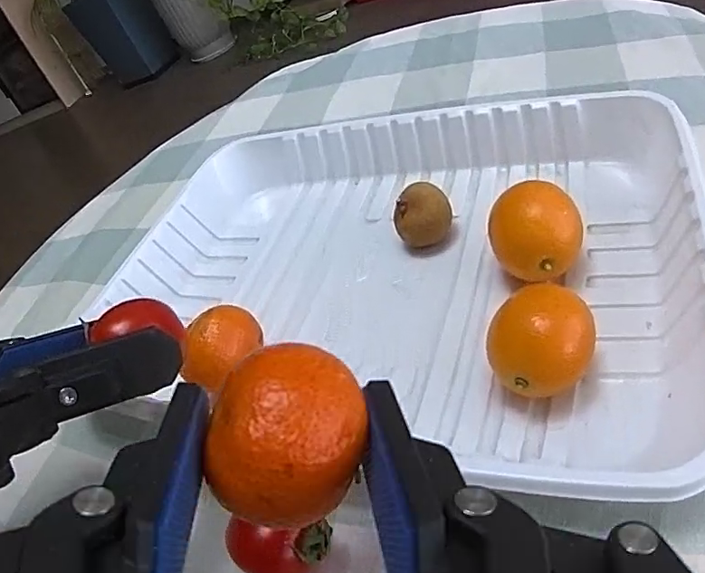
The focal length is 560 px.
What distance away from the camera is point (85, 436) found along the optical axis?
0.790 feet

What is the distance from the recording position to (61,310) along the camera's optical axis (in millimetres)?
325

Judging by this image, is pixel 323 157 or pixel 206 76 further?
pixel 206 76

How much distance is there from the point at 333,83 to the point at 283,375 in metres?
0.370

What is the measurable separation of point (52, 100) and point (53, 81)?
10.62 inches

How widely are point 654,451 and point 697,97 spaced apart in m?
0.205

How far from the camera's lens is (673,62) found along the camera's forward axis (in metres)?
0.281

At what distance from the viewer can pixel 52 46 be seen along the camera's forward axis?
2625 millimetres

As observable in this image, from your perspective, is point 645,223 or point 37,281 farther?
point 37,281

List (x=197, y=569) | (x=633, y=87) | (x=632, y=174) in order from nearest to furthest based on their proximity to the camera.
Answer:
(x=197, y=569)
(x=632, y=174)
(x=633, y=87)

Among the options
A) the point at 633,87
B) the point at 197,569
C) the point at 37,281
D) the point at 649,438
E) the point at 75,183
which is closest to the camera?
the point at 649,438

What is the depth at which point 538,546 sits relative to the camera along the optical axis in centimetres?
6.8

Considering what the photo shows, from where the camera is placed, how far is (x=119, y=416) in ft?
0.799

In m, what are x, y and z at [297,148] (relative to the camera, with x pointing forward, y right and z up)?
(0.314, -0.031, 0.080)

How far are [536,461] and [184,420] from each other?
0.114m

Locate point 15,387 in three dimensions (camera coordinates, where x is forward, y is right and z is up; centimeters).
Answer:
(11.4, -7.9, -2.5)

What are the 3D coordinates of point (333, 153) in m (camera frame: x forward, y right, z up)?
(0.307, -0.010, 0.074)

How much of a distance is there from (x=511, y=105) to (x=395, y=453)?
209 millimetres

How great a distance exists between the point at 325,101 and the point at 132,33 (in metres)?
2.449

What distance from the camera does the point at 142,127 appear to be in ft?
6.858

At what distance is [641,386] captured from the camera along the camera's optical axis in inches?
6.46

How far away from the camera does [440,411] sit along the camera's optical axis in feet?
0.621
